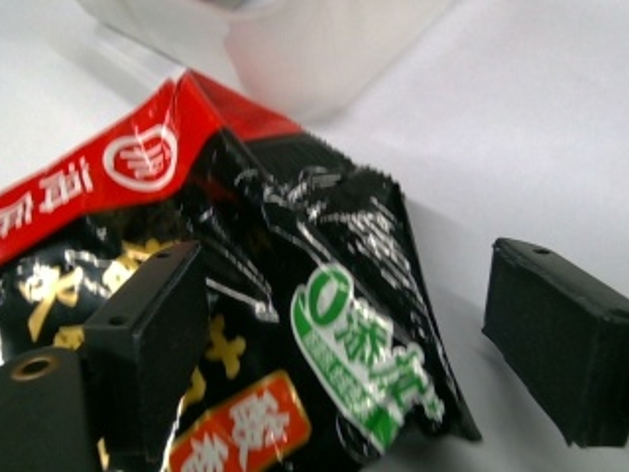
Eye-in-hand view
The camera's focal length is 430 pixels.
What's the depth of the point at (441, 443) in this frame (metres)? 0.100 metres
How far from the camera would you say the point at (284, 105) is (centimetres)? 15.4 centimetres
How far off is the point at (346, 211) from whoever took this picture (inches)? 3.9 inches
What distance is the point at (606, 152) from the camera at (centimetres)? 12.6 centimetres
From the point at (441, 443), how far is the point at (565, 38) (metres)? 0.145 metres
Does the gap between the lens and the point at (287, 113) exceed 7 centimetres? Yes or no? yes
